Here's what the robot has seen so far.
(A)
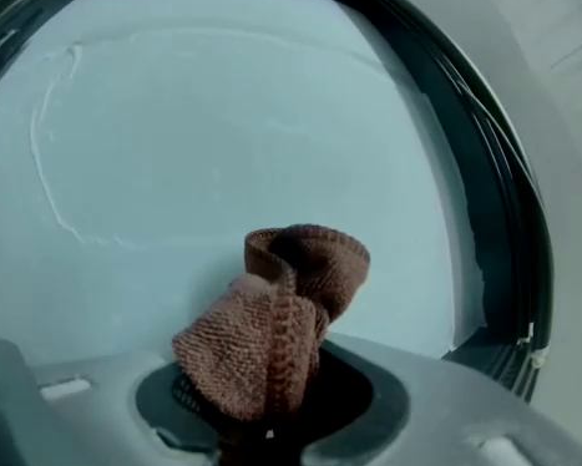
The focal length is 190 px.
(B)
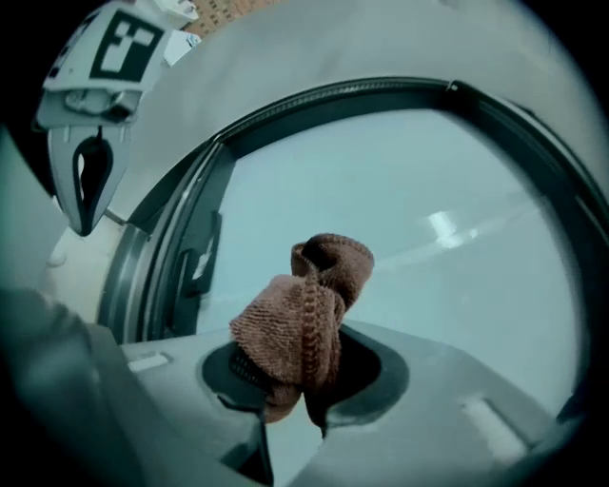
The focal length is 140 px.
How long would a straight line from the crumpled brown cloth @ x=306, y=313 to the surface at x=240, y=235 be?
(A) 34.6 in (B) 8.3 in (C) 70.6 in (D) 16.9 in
B

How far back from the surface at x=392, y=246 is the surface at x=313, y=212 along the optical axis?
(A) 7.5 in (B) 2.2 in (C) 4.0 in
B

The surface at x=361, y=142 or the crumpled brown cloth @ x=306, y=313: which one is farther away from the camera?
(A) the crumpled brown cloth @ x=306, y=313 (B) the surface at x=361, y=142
B

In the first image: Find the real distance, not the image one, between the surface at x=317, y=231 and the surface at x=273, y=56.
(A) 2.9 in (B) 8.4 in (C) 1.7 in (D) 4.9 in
B

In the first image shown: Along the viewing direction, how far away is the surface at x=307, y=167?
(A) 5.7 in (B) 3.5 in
A

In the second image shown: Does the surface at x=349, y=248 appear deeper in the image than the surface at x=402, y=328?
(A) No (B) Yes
A

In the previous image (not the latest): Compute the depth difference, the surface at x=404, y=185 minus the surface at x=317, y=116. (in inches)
1.0 in

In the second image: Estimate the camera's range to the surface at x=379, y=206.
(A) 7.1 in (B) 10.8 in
A

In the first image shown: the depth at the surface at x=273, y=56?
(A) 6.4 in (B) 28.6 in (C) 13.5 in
A

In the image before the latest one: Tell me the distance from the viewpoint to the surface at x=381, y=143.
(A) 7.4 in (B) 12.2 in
A

